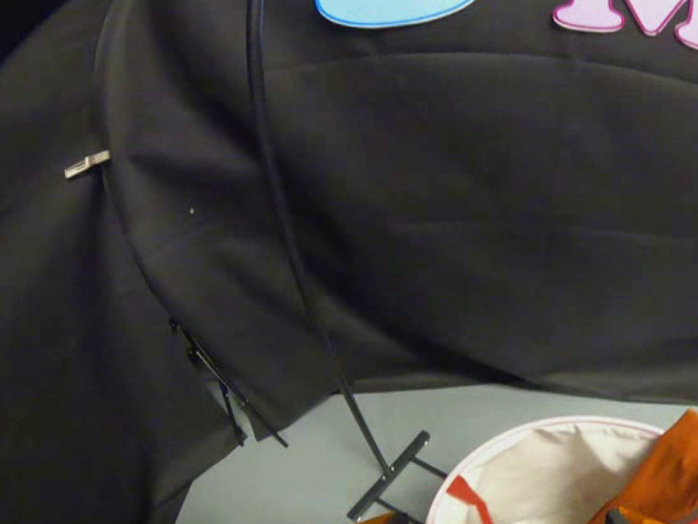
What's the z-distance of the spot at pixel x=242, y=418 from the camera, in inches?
The spot at pixel x=242, y=418 is at a depth of 47.3 inches.
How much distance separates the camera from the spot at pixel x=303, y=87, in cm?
The spot at pixel x=303, y=87 lies at roughly 63.6 centimetres from the camera.
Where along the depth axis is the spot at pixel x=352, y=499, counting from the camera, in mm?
Along the camera's viewing axis, the spot at pixel x=352, y=499 is 875 millimetres out.
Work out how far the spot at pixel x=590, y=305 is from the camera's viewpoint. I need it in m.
Measured from the camera, the spot at pixel x=590, y=305 is 0.676 metres away.
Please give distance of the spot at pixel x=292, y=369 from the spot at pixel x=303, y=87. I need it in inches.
The direct distance between the spot at pixel x=292, y=369 and the spot at pixel x=303, y=87 works out to 30.9 inches.
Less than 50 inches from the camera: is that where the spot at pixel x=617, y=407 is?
yes
